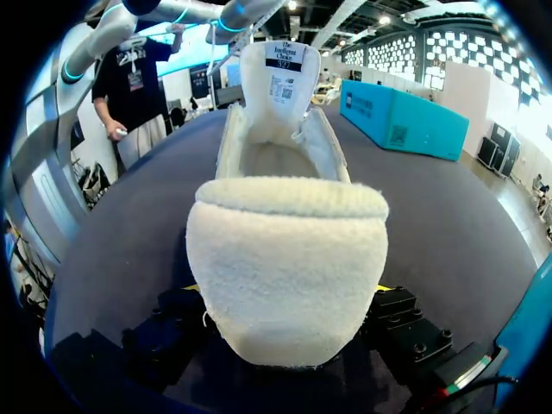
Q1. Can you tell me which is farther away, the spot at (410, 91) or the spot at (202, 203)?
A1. the spot at (410, 91)

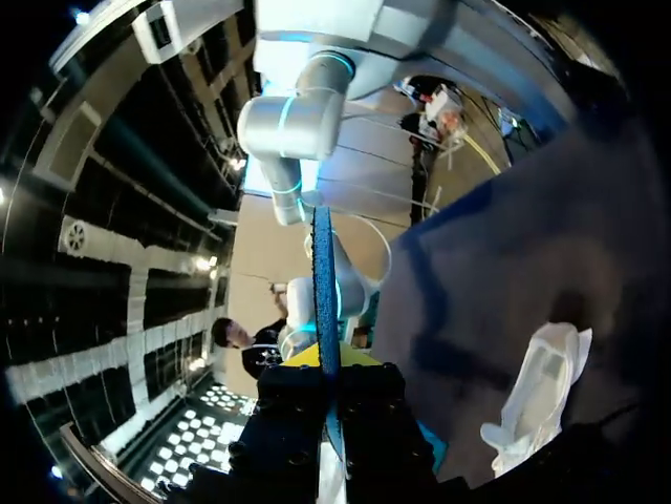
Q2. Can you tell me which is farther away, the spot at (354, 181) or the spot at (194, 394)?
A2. the spot at (194, 394)

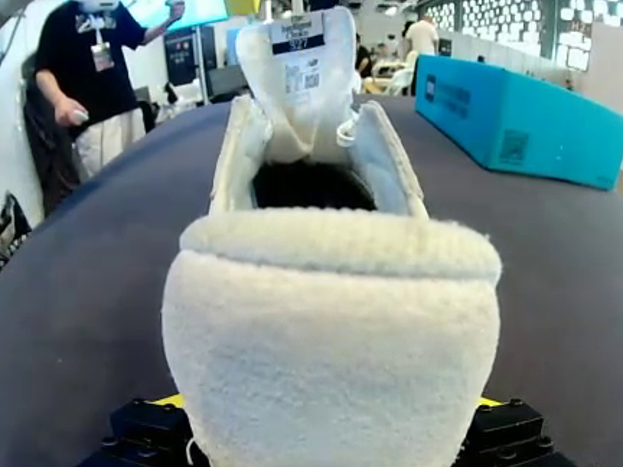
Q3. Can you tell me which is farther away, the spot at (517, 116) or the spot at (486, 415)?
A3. the spot at (517, 116)

